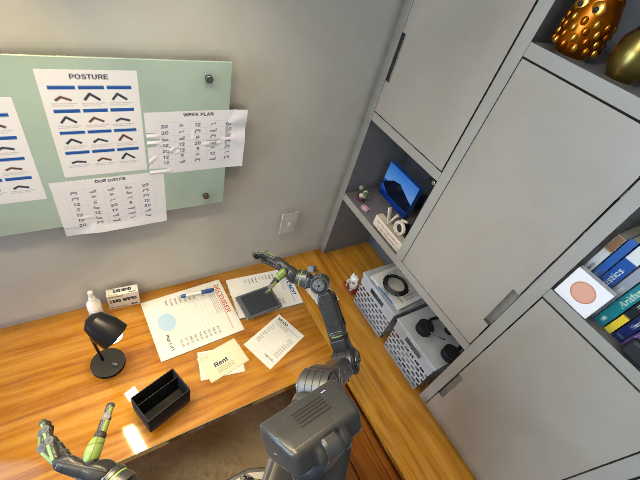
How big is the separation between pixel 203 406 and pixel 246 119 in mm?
984

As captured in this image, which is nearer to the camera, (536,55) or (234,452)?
(536,55)

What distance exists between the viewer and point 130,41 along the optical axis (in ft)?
2.935

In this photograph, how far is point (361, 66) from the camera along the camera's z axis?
1.276 meters

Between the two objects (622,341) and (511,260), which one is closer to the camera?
(622,341)

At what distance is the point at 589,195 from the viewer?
84.8cm

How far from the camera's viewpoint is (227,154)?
1.226m

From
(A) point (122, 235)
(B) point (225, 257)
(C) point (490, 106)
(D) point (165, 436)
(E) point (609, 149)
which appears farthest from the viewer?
(B) point (225, 257)

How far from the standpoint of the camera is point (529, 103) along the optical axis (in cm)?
91.8

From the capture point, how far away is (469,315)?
47.73 inches

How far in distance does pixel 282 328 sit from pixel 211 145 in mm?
812

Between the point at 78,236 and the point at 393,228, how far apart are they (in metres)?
1.114

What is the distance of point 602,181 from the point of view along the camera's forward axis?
2.693 ft

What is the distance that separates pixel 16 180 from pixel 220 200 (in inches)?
22.74

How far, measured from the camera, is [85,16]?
0.820 metres

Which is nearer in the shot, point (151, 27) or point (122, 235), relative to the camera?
point (151, 27)

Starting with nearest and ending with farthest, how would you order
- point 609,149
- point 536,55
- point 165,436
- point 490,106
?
point 609,149
point 536,55
point 490,106
point 165,436

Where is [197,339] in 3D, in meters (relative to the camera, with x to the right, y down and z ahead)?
(-0.480, 0.390, 1.451)

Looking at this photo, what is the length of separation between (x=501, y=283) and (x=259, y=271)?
106.7 centimetres

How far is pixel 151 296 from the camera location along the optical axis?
154.3cm

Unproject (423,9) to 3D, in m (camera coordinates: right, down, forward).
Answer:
(0.314, -0.699, 1.123)

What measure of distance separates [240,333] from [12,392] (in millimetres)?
746

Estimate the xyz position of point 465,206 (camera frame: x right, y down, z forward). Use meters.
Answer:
(0.447, -0.103, 1.139)
